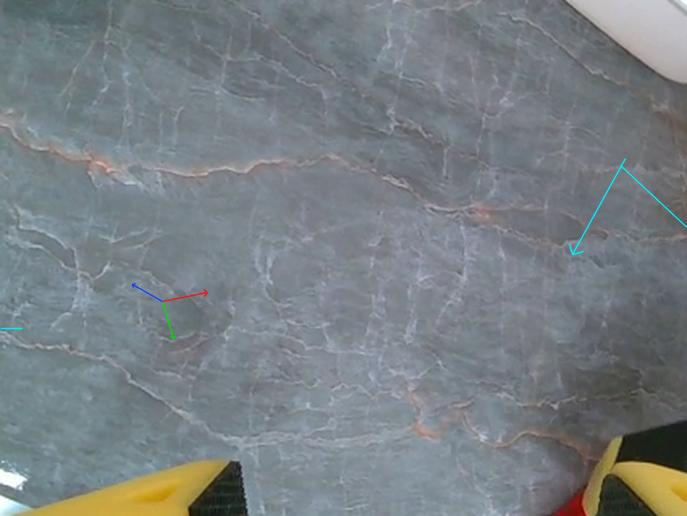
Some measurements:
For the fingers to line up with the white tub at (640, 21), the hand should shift 4.0 inches right.
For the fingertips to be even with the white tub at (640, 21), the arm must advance 9.6 inches.
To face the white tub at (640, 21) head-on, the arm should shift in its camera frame up.
